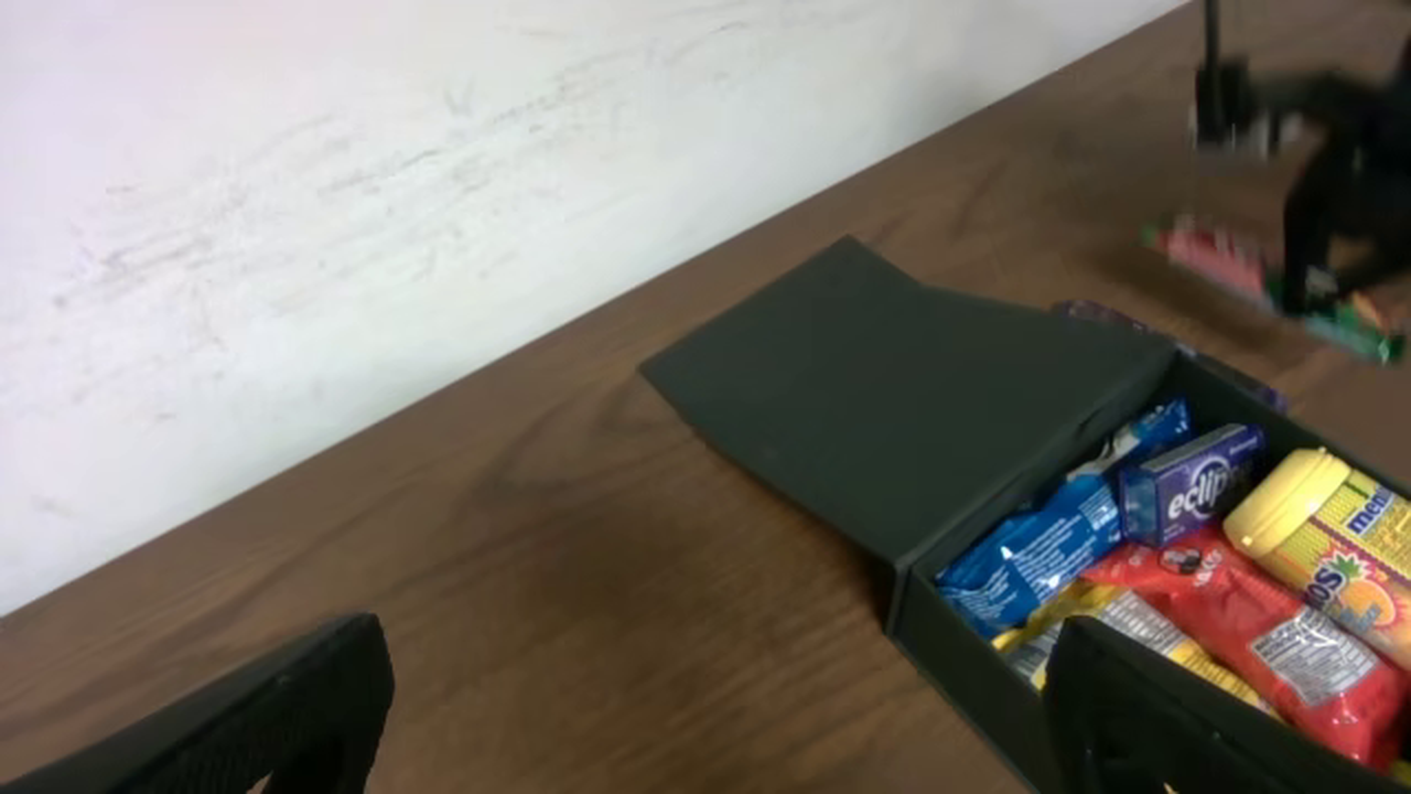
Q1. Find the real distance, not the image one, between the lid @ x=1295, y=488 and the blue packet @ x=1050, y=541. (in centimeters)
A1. 10.2 centimeters

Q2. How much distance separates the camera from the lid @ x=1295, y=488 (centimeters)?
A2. 30.9 centimeters

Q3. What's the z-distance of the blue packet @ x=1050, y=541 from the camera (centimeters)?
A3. 34.5 centimeters

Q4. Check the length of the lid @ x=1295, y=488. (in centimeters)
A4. 5.7 centimeters

